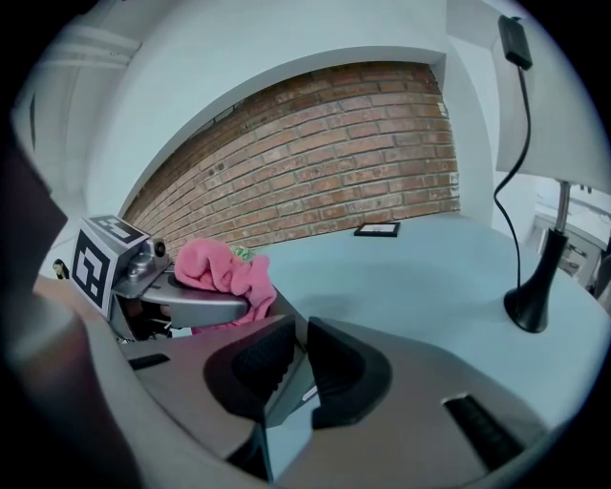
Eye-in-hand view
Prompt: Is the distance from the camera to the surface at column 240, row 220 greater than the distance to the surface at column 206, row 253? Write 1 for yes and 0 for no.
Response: 1

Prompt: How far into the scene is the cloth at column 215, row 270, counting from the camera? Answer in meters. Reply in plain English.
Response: The cloth at column 215, row 270 sits 0.119 metres from the camera.

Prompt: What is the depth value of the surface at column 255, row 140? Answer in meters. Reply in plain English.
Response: In this image, the depth of the surface at column 255, row 140 is roughly 0.515 metres.

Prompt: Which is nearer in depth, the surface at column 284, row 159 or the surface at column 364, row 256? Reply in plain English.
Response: In this photo, of the surface at column 284, row 159 and the surface at column 364, row 256, the one closer to the camera is the surface at column 364, row 256.

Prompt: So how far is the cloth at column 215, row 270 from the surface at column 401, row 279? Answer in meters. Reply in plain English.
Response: Measured point to point, the cloth at column 215, row 270 and the surface at column 401, row 279 are 0.314 metres apart.

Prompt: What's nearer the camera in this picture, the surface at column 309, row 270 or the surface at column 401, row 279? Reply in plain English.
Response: Between the surface at column 309, row 270 and the surface at column 401, row 279, the lens is nearest to the surface at column 401, row 279.

